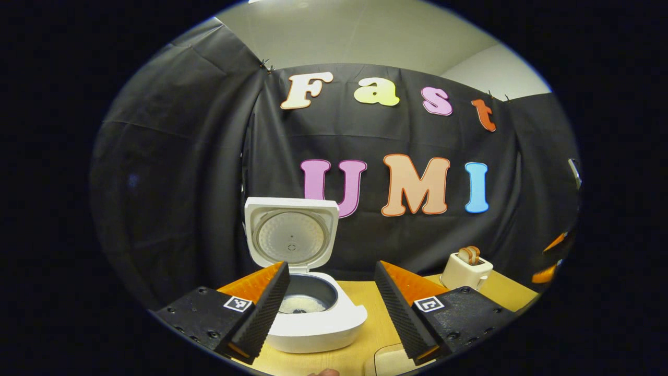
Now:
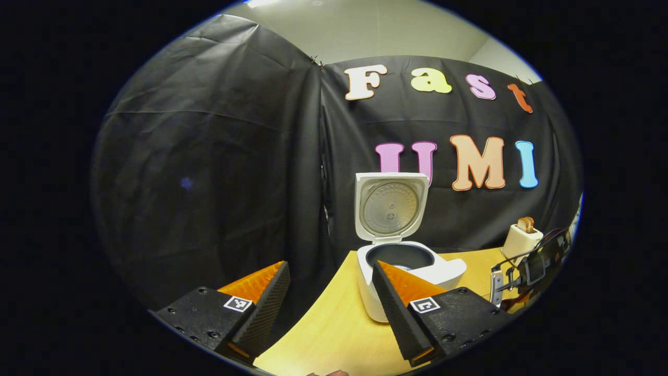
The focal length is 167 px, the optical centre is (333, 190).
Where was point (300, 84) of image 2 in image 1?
[234, 90]
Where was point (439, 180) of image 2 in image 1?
[367, 204]
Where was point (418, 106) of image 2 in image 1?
[355, 119]
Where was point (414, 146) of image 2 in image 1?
[342, 165]
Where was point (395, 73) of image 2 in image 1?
[341, 82]
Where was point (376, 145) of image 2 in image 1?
[302, 161]
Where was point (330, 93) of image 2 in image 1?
[267, 100]
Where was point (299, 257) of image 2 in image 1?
[215, 274]
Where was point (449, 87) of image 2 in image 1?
[396, 100]
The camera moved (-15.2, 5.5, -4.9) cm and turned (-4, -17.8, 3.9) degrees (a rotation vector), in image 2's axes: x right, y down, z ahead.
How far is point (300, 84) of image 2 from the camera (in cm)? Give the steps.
Same point in image 1: (234, 90)
Lens distortion: too large to triangulate
Depth ≈ 69.4 cm
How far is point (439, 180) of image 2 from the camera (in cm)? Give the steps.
Same point in image 1: (367, 204)
Lens distortion: too large to triangulate
Depth ≈ 70.3 cm
